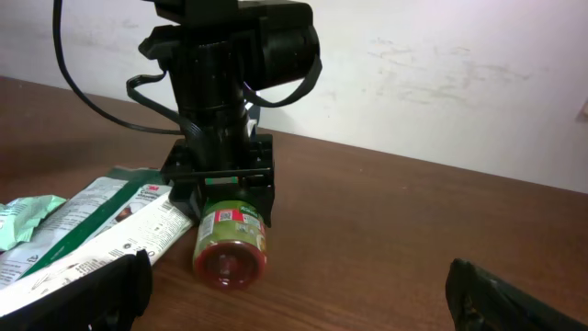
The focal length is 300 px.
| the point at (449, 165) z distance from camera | 59 cm |
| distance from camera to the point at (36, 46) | 74 cm |
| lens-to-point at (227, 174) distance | 26 cm |
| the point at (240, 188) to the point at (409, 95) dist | 42 cm |
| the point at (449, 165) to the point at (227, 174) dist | 49 cm |
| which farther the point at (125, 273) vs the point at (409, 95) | the point at (409, 95) |
